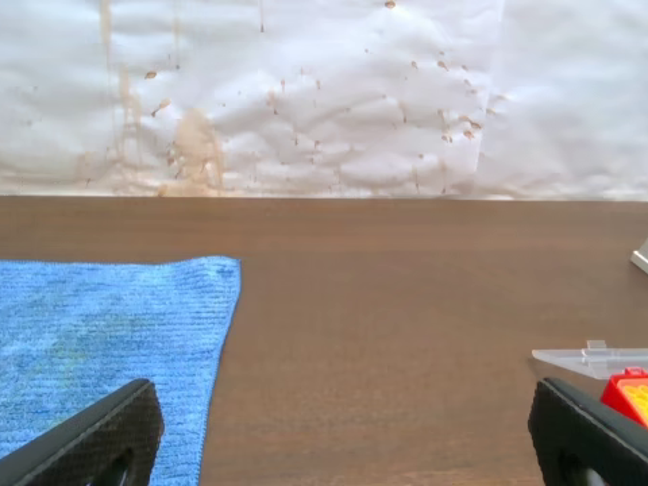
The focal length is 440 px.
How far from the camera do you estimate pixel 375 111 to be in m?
0.580

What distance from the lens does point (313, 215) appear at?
575 mm

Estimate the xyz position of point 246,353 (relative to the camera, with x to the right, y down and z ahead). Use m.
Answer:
(-0.062, 0.088, 0.350)

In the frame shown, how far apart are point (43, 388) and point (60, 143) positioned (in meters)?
0.381

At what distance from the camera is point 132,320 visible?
14.82 inches

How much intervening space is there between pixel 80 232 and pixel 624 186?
2.493 feet

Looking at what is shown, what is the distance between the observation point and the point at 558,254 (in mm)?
508

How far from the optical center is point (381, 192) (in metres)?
0.631

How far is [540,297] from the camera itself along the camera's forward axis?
1.415 ft

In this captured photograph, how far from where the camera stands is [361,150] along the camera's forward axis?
1.973ft

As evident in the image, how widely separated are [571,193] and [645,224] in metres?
0.106

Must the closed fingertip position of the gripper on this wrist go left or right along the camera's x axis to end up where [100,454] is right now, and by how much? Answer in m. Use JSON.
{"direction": "left", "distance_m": 0.043}

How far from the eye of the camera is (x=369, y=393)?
31.8 cm

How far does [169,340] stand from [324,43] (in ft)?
1.295

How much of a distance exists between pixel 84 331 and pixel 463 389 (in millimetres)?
306

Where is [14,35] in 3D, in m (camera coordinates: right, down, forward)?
(-0.361, -0.242, 0.516)

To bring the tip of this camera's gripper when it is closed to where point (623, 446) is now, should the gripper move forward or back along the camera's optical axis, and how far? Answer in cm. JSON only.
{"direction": "back", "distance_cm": 3.3}

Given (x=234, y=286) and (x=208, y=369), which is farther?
(x=234, y=286)

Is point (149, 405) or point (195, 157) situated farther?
point (195, 157)

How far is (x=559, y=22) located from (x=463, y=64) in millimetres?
130

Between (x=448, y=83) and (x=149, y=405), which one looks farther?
(x=448, y=83)

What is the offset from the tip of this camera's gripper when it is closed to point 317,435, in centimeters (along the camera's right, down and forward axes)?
(-0.7, 9.0, 19.0)

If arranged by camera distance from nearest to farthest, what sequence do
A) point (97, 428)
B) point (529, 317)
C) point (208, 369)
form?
point (97, 428) < point (208, 369) < point (529, 317)

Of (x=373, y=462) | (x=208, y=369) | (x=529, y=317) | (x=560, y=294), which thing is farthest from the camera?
(x=560, y=294)

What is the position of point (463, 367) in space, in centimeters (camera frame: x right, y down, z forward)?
(11.1, 9.9, 34.3)

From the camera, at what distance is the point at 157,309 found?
39.1cm

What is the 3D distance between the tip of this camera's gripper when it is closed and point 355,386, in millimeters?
239
